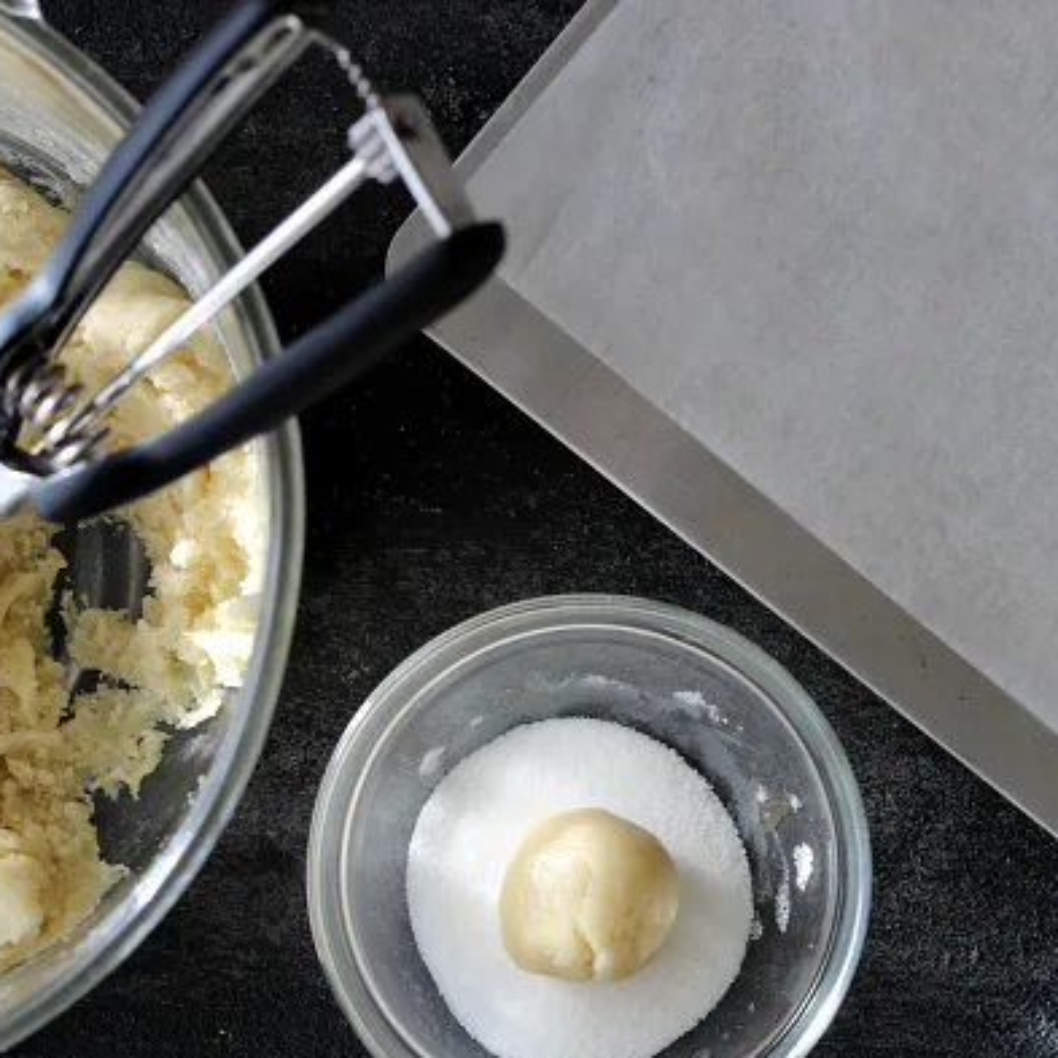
Which has the larger depth value, the glass bowl rim seen at (372,744) or the black scoop handle seen at (286,380)? -> the glass bowl rim
Looking at this photo, what's the depth of the surface at (383,1002)? -> 51.4 cm
Could you estimate how far the surface at (235,596) is from the camera? -> 48.2 cm
Please report the distance between the lens and the small glass bowl seen at (674,712). -> 53.2 cm
the camera and the cookie dough ball seen at (588,897) less than 29 cm apart? True or false? -> false
